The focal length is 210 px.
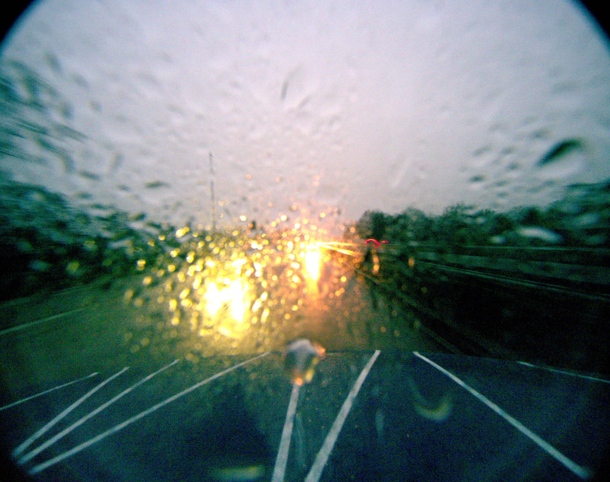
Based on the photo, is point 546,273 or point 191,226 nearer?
point 546,273

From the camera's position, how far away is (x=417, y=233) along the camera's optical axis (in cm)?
6639

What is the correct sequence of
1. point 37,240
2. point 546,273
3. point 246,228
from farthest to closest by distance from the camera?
1. point 246,228
2. point 37,240
3. point 546,273

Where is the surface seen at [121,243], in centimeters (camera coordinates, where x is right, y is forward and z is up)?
(-3014, 3500, -11)

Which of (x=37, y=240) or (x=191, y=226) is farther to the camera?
(x=191, y=226)

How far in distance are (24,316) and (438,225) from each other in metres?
77.6

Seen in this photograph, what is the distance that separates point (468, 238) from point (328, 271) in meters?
43.1

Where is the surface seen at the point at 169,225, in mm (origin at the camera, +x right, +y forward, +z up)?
(-31366, 49241, 4021)

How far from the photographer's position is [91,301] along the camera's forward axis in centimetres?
692

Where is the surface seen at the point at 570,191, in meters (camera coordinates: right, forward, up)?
(18.61, 15.07, 3.64)

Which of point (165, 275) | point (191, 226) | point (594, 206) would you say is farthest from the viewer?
point (191, 226)

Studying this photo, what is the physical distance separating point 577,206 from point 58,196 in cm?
5034

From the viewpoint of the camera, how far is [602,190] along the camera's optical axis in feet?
48.3

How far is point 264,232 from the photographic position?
59.2 m

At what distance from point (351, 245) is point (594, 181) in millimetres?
17336

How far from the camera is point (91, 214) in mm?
32557

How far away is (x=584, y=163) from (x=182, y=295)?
1029 inches

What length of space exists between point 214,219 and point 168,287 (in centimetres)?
2128

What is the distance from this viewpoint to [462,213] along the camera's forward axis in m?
69.7

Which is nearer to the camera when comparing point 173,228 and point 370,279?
point 370,279

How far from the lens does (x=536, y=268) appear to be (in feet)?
10.1

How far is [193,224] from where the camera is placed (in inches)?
2437

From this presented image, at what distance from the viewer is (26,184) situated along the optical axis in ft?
85.2
